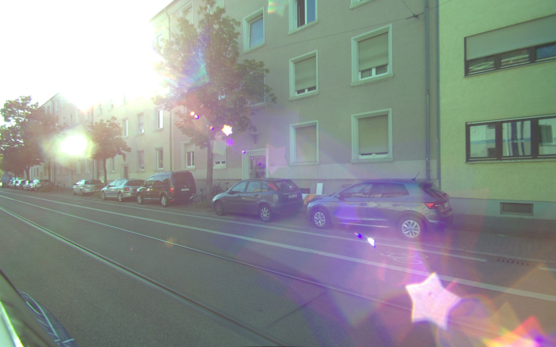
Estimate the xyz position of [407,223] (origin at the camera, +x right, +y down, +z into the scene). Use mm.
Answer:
(3233, 1195, 7002)

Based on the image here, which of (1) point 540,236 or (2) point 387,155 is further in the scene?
(2) point 387,155

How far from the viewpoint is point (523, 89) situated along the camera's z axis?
842 cm

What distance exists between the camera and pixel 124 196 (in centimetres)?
1820

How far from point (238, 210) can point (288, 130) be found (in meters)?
5.17

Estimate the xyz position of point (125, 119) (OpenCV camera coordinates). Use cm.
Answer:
(-1387, -486, 2713)

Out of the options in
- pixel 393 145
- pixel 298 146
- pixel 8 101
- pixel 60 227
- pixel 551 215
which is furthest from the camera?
pixel 8 101

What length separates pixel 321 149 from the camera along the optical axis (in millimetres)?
12984

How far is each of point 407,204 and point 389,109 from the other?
5.13m

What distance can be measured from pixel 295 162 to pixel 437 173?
622cm

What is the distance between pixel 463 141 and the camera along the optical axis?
9.40 meters

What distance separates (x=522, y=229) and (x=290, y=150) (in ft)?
29.8

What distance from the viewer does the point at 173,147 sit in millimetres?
21437

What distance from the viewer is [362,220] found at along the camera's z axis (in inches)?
304

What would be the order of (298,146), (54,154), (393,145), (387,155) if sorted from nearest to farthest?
(393,145) < (387,155) < (298,146) < (54,154)

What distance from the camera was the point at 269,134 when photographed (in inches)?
593

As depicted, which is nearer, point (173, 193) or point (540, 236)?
point (540, 236)

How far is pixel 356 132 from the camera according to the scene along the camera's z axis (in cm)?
1196

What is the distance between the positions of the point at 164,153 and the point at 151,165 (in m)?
2.27

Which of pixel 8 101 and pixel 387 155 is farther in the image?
pixel 8 101

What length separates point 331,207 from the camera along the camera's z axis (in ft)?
27.3

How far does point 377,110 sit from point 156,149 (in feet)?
59.2

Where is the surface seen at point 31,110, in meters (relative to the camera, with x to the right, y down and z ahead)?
(-35.98, -8.97, 43.02)
